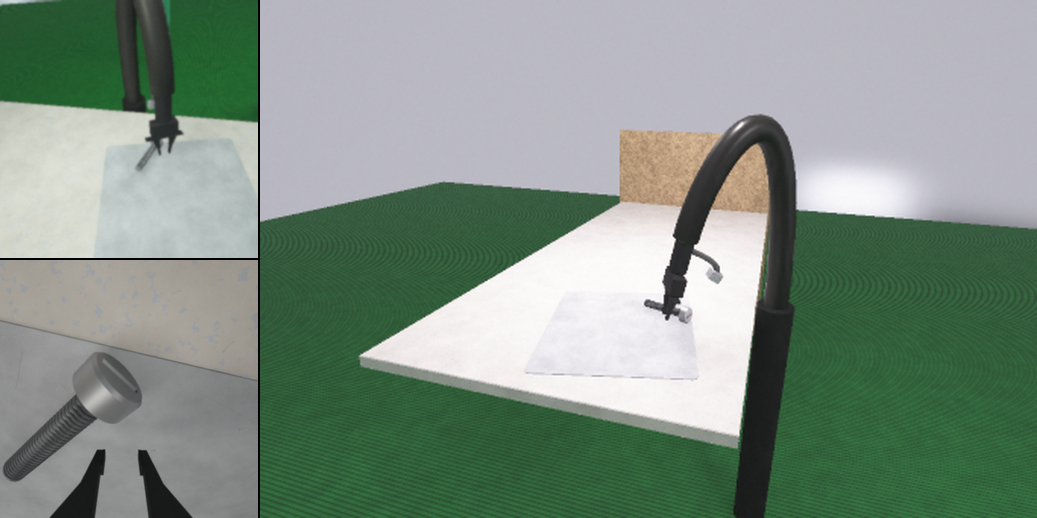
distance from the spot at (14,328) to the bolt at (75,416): 6.3 centimetres
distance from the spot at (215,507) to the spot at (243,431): 10.6 centimetres
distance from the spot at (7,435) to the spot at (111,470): 9.7 centimetres
